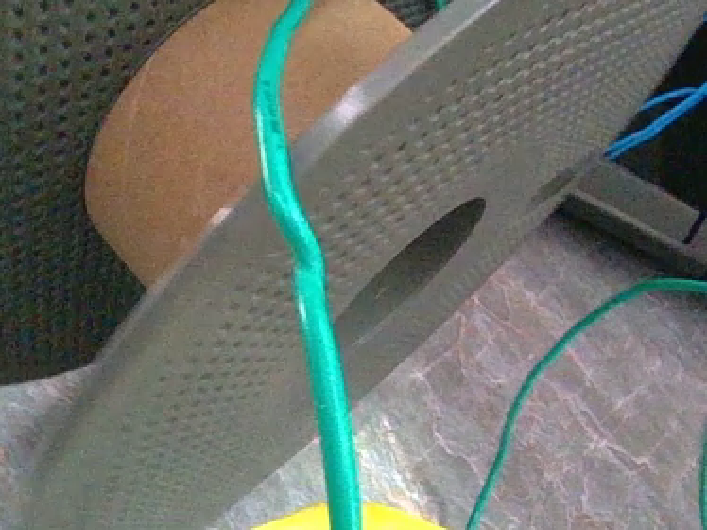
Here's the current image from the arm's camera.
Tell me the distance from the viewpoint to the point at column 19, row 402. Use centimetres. 22.9 cm
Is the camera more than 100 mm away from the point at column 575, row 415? yes
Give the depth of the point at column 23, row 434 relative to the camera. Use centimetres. 22.4 cm
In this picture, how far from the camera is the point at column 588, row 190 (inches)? 13.2 in
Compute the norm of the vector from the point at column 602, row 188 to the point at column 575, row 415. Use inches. 4.1 in
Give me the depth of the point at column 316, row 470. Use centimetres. 24.8 cm
